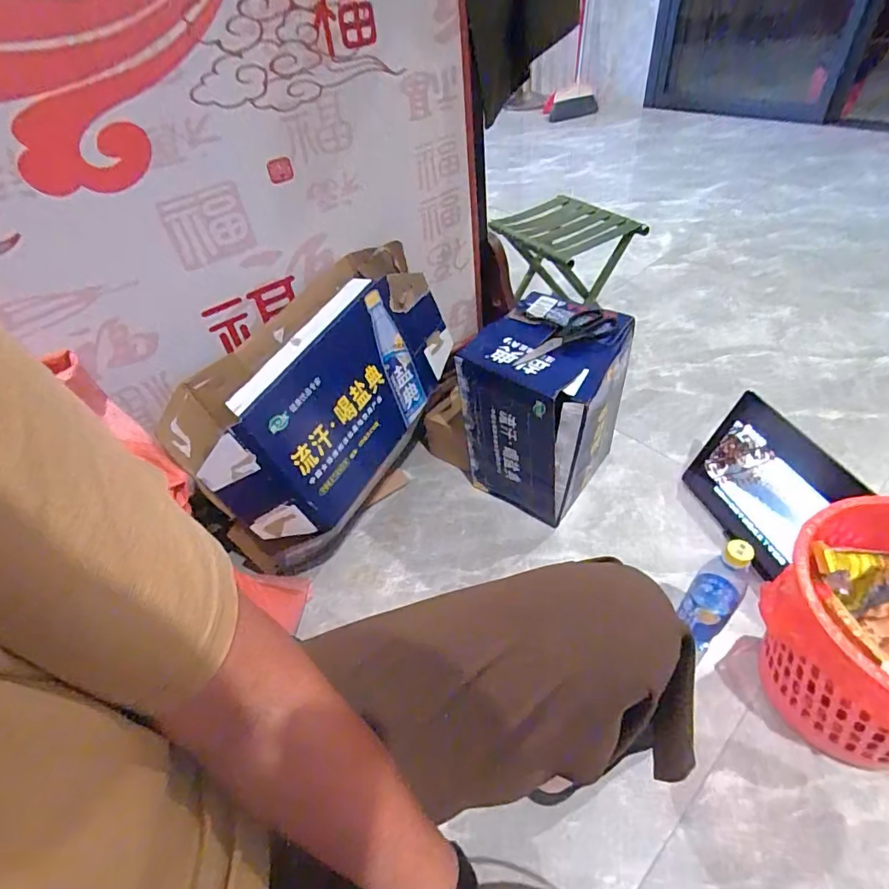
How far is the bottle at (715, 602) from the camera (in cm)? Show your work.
Endpoints: (743, 540), (696, 664)
True size ≈ 18.8 cm
Size in pixels = √((743 − 696)² + (664 − 540)²) = 133 px
Focal length ≈ 500 px
Depth = focal length × true size / size in pixels = 500 × 18.8 / 133 = 70.7 cm
